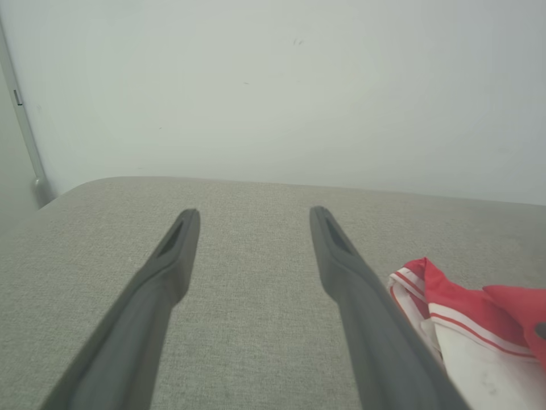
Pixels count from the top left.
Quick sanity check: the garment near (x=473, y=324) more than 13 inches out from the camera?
No.

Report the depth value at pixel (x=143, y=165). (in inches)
28.7 inches.

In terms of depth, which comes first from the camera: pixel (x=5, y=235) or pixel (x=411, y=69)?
Pixel (x=5, y=235).

